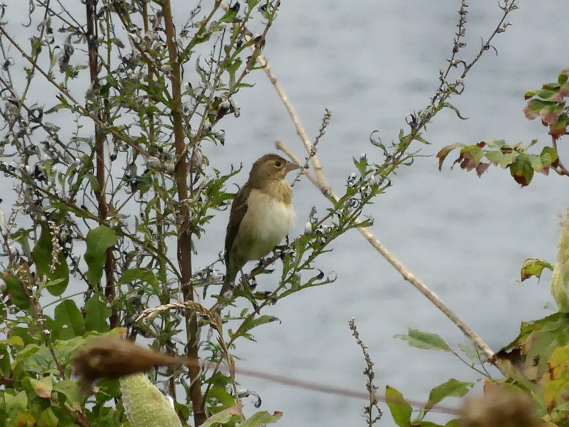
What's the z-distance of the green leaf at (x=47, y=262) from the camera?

36.6 in

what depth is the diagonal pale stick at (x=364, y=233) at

39.9 in

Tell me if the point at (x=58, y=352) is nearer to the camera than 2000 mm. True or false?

true

